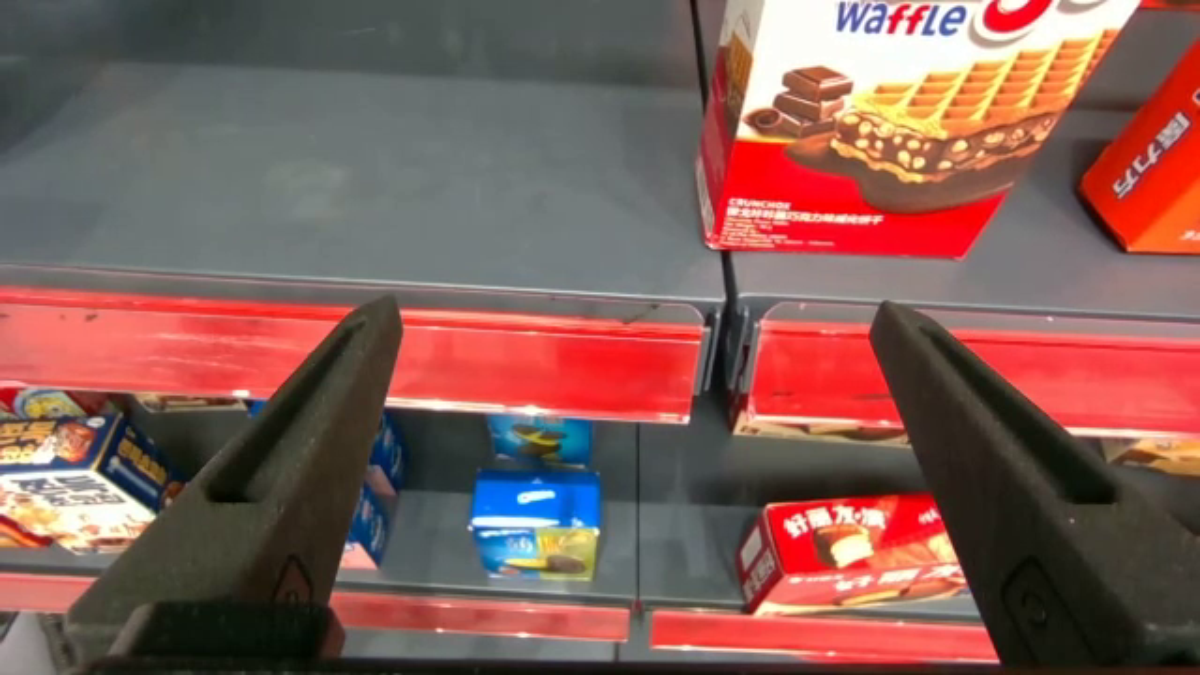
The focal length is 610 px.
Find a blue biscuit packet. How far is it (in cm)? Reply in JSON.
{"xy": [535, 509], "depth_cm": 46.3}
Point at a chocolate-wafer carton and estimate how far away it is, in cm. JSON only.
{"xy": [889, 104], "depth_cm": 18.2}
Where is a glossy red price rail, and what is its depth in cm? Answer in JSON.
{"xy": [490, 362], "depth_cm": 22.3}
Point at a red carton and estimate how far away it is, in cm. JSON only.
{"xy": [835, 554], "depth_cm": 46.5}
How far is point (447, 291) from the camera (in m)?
0.22
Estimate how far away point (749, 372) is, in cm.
22.0
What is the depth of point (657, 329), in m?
0.22
